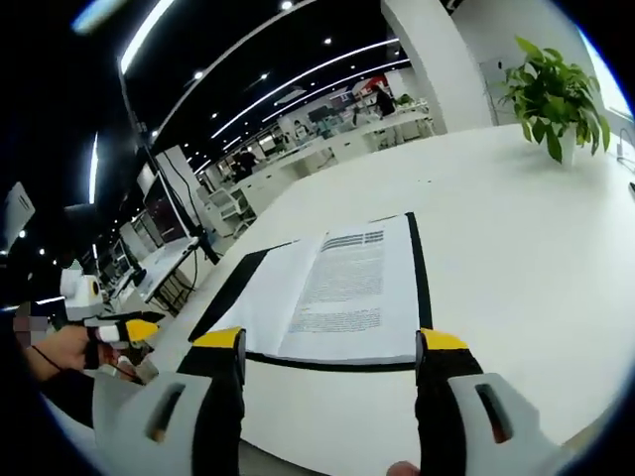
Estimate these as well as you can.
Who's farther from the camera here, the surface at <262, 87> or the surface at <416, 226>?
surface at <262, 87>
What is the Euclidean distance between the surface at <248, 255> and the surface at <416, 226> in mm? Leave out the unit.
477
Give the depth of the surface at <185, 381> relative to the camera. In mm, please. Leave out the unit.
72
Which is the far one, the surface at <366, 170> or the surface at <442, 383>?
surface at <366, 170>
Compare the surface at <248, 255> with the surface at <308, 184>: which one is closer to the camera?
surface at <248, 255>
